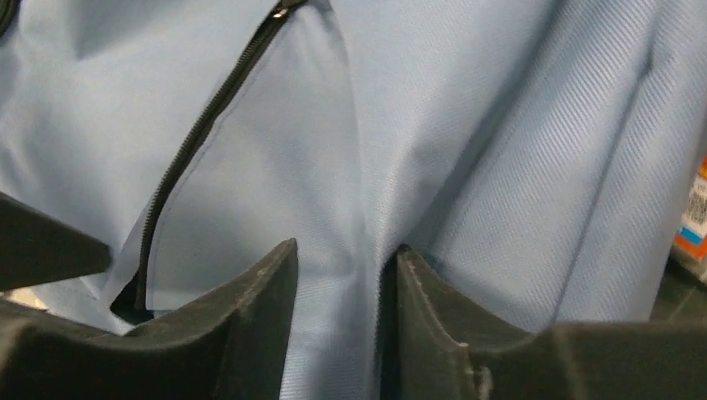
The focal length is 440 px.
3D dist the spot at pixel (190,47) to the spot at pixel (357,144) - 7 inches
the spot at pixel (357,144) vs the spot at pixel (410,258) farther - the spot at pixel (357,144)
camera depth of the spot at pixel (190,47) - 12 inches
